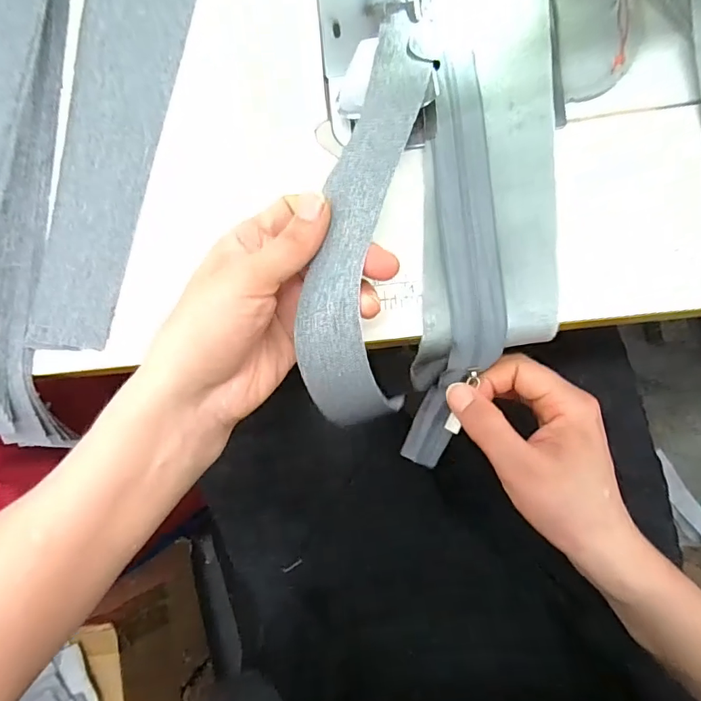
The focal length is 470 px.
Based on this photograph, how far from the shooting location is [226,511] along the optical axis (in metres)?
0.455

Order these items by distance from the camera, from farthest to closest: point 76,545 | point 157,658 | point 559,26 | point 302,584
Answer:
point 157,658 → point 302,584 → point 559,26 → point 76,545

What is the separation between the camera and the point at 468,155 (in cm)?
28.2

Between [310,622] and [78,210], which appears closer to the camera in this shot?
[78,210]

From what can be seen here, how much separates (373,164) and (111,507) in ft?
0.683

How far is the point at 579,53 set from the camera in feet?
0.938

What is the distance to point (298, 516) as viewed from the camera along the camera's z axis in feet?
1.410

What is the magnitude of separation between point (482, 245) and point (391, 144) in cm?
7.8

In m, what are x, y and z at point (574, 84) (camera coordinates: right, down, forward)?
(0.135, -0.160, 0.286)

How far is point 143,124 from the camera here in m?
0.313

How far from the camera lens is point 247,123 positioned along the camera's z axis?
342 millimetres

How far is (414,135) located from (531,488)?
22.0 centimetres

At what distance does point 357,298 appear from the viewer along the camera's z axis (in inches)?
8.26

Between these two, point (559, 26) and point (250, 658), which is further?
point (250, 658)

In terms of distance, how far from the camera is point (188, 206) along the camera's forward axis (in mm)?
336

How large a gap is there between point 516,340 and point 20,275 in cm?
31.7

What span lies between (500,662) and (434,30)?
42.1 cm

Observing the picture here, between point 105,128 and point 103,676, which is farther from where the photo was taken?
point 103,676

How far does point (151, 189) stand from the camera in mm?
315

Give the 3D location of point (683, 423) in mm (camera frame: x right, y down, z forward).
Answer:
(629, 137, 895)

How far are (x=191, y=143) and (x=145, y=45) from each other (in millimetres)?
68

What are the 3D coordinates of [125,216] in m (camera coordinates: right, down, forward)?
(-0.147, -0.088, 0.307)

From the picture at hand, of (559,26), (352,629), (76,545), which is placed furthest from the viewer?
(352,629)
